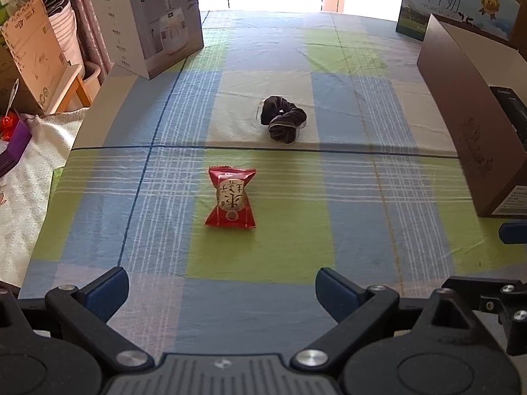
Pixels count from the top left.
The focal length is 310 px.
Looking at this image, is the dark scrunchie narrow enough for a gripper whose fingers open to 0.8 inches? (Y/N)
N
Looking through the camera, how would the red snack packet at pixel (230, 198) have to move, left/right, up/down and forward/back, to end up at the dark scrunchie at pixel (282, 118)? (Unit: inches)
2.4 inches to the right, 3.6 inches up, 1.5 inches forward
